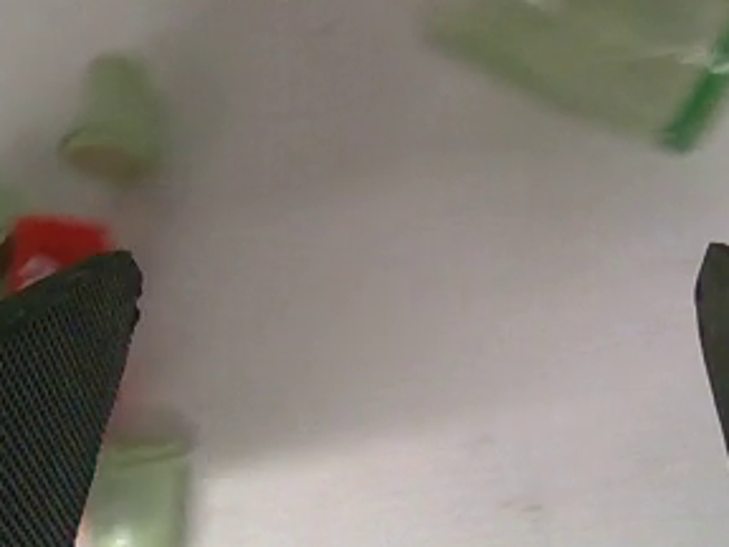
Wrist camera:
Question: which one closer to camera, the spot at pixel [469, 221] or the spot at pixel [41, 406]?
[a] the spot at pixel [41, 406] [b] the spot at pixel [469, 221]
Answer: [a] the spot at pixel [41, 406]

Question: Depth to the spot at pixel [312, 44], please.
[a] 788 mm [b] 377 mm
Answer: [b] 377 mm

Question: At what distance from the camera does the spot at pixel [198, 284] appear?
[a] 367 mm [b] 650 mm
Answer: [a] 367 mm

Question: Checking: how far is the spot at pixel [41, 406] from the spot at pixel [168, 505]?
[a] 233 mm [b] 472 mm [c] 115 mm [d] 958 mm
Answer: [a] 233 mm

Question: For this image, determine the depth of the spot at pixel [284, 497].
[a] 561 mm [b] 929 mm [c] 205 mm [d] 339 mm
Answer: [d] 339 mm

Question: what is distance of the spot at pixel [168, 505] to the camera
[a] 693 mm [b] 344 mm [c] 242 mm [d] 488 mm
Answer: [b] 344 mm

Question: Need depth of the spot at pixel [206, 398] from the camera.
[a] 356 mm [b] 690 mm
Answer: [a] 356 mm

